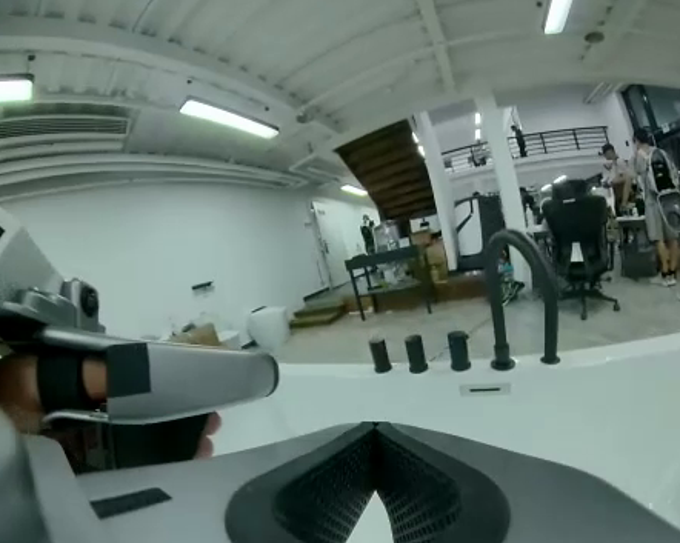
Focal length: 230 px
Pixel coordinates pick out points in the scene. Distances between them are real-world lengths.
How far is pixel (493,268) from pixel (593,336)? Estimated: 1.59 meters.
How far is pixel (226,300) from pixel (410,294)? Estimated: 2.39 meters.
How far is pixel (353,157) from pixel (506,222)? Estimated: 2.54 meters.
